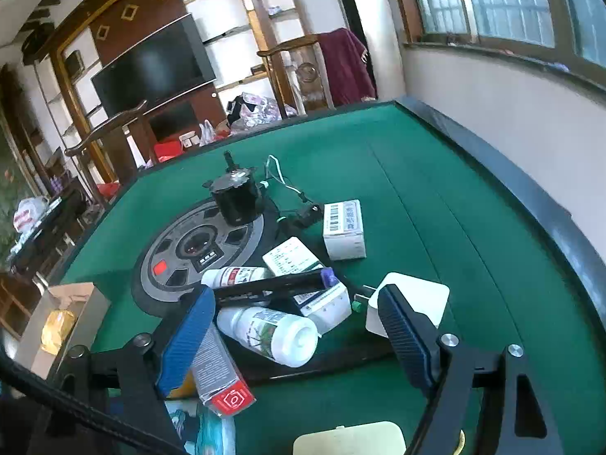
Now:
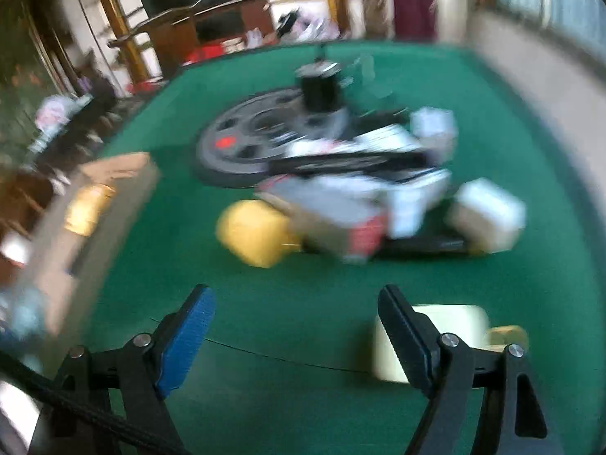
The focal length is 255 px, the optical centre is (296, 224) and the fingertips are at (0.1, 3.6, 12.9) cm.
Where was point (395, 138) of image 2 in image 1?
[293, 256]
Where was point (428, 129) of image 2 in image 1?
[333, 230]
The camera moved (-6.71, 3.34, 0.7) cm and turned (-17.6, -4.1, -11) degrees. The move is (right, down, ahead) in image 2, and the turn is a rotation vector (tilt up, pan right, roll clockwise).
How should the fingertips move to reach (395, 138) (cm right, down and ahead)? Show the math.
Match in image 1: (293, 256)
Lens distortion: too large to triangulate
Estimated depth ≈ 19.5 cm
Right of the camera ≈ 8.3 cm
Down from the camera ≈ -7.2 cm
From the fingertips = (right, down, depth) - fingertips = (8.3, -7.2, 19.5) - (0.1, 3.6, 12.9) = (8.2, -10.8, 6.6) cm
If I closed now, would that point be between the fingertips? no
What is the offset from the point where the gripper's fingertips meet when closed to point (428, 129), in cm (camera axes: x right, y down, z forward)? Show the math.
Match in image 1: (333, 230)
Lens distortion: too large to triangulate
Estimated depth ≈ 19.6 cm
Right of the camera ≈ 11.9 cm
Down from the camera ≈ -8.6 cm
From the fingertips = (right, down, depth) - fingertips = (11.9, -8.6, 19.6) - (0.1, 3.6, 12.9) = (11.8, -12.2, 6.7) cm
If I closed now, would that point be between the fingertips? no
